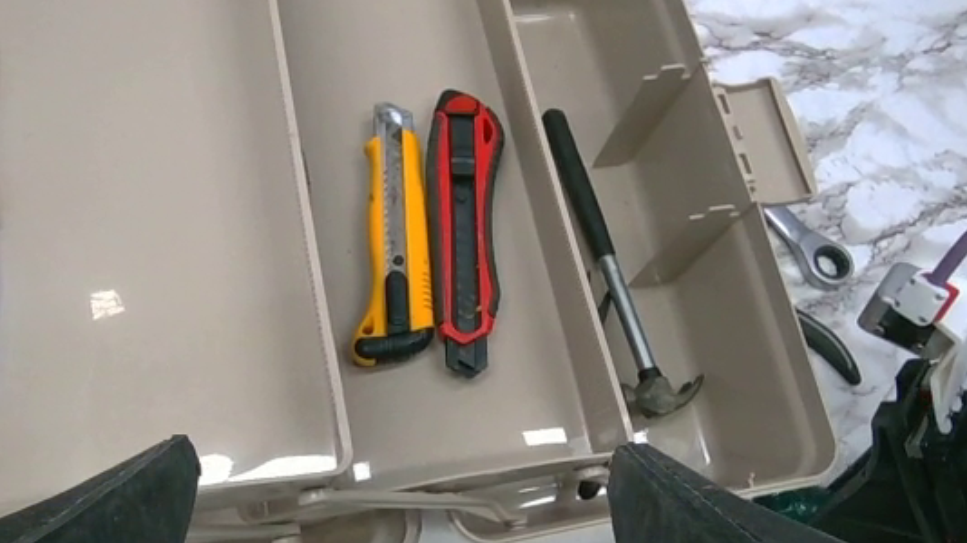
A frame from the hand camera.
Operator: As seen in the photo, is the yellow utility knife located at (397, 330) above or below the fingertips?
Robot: above
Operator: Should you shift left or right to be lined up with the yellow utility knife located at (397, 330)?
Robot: left
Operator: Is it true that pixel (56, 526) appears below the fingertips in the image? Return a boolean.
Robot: true
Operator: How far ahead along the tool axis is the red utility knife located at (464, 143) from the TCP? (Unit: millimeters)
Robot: around 244mm
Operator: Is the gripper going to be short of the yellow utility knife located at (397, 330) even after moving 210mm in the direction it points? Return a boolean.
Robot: false
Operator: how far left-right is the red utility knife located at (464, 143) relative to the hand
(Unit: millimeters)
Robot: 21mm to the right
